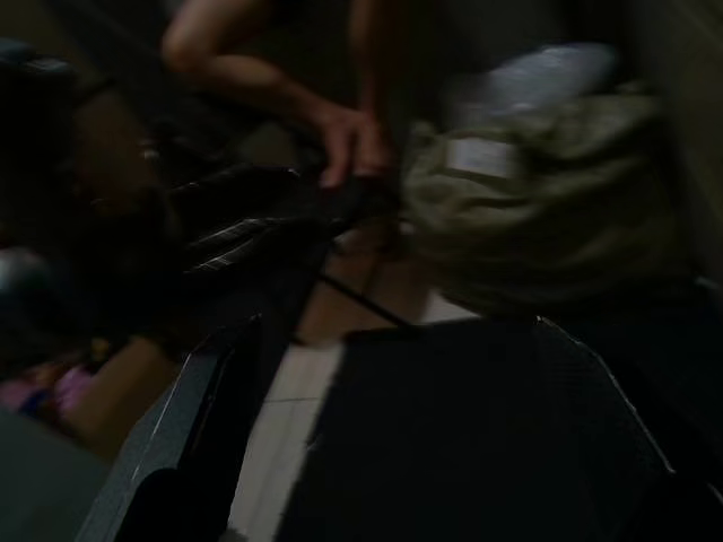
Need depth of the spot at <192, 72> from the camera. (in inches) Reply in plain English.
About 42.1 inches from the camera.
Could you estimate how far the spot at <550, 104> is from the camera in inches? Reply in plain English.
37.0 inches from the camera.
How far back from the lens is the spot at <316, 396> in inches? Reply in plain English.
Looks like 45.5 inches.
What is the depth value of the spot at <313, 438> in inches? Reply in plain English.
Roughly 41.7 inches from the viewpoint.
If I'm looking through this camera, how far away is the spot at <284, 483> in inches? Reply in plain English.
The depth is 39.6 inches.
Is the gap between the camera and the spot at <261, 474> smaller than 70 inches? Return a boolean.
true
